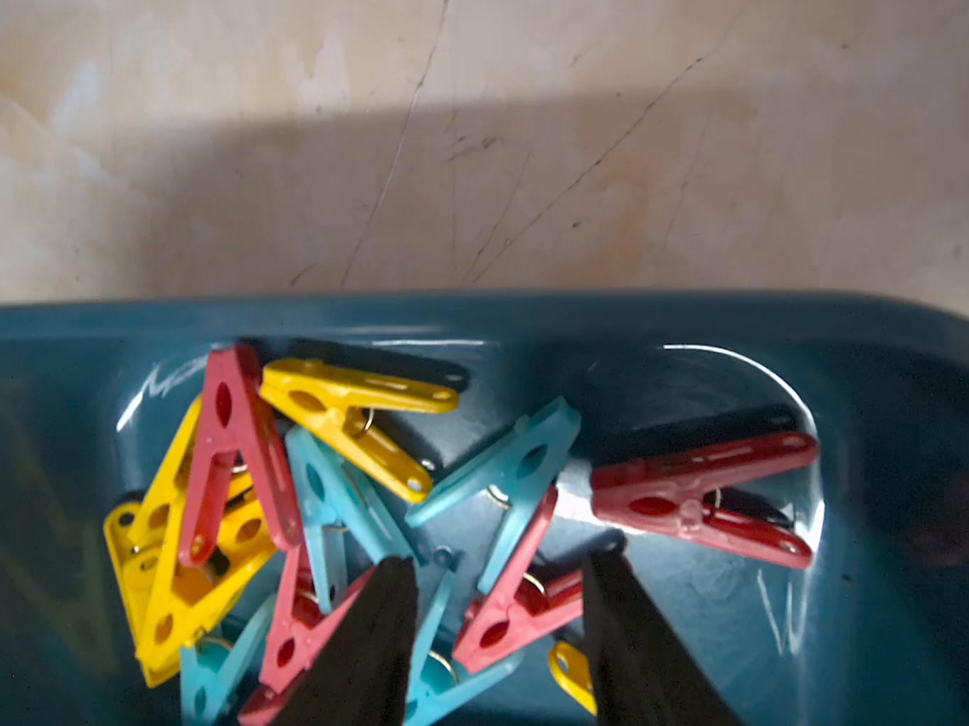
### gripper left of the teal pin at (x=444, y=708)? True or false?
false

### Should the gripper go up or down in the frame to approach the red pin at (x=515, y=610)?
down

### Moving 0.01 m along the pointing direction, do the gripper's fingertips overshoot the red pin at (x=515, y=610)? True or false?
false

